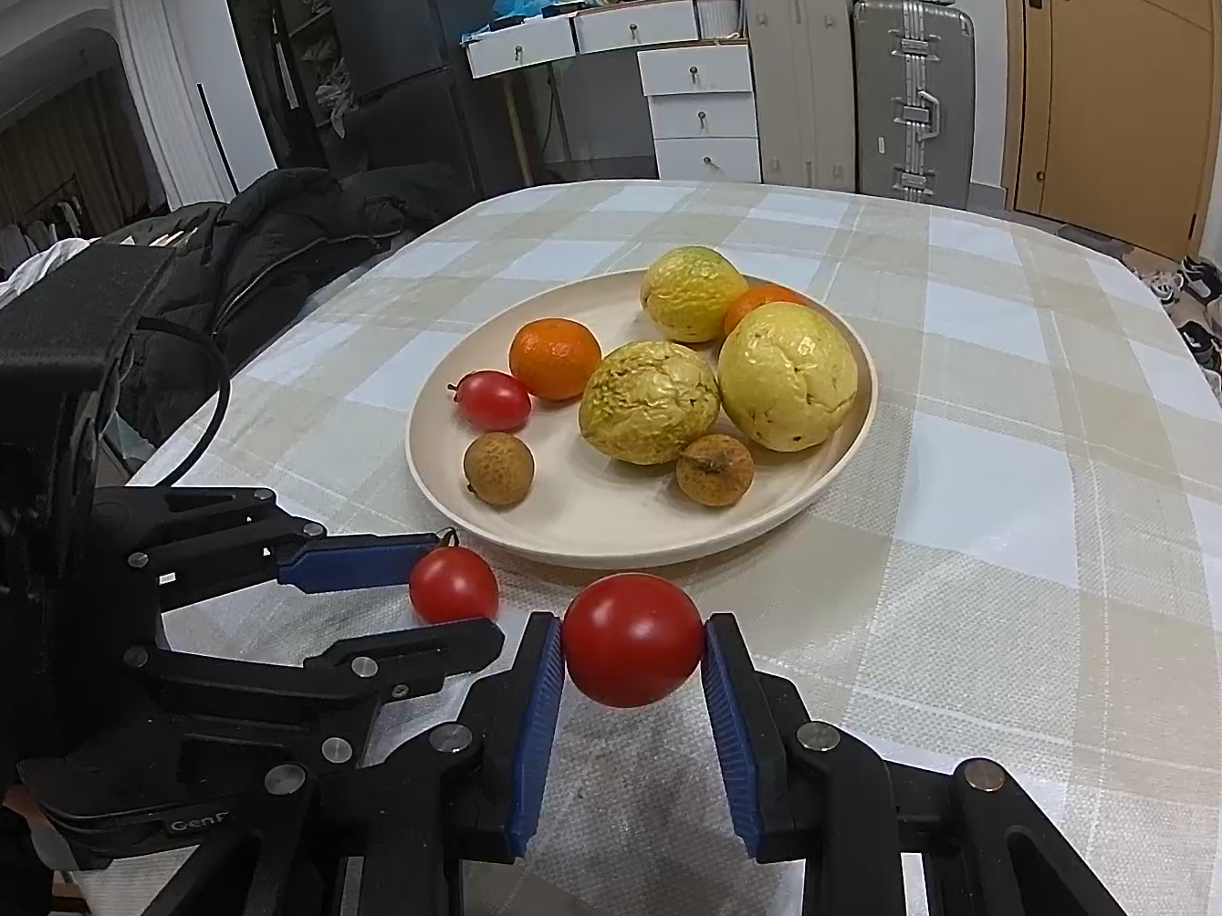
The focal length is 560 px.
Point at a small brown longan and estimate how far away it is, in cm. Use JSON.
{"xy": [495, 463], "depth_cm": 20.9}
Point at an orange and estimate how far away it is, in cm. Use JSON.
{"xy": [556, 357], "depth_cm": 24.6}
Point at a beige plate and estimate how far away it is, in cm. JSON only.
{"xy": [591, 513], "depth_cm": 21.6}
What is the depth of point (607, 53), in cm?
181.7
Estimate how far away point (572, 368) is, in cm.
24.9
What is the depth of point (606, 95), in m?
2.34
